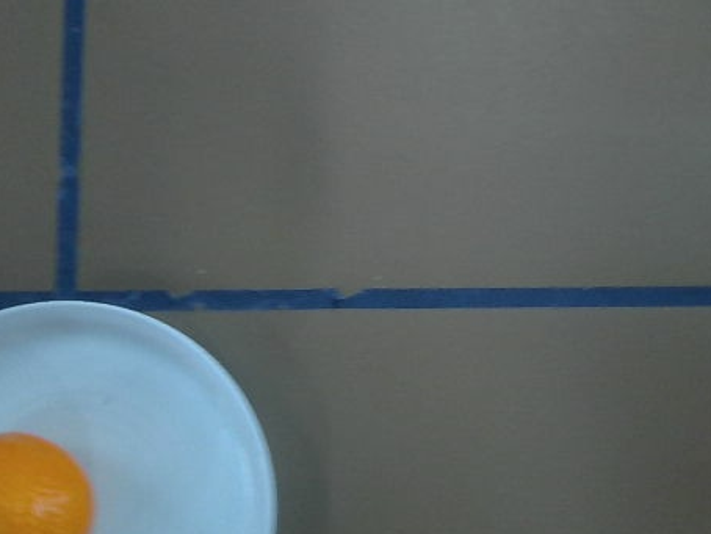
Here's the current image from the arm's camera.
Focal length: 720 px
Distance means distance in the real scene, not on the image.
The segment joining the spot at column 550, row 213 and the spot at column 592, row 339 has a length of 6 centimetres.
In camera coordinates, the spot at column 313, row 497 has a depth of 35 centimetres.
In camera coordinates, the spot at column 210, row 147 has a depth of 35 centimetres.
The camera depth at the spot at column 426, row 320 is 35 centimetres.
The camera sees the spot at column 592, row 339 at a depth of 36 centimetres.
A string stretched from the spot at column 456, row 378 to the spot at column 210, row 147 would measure 16 centimetres.
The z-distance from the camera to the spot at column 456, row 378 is 35 centimetres.
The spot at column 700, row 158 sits 36 centimetres from the camera.
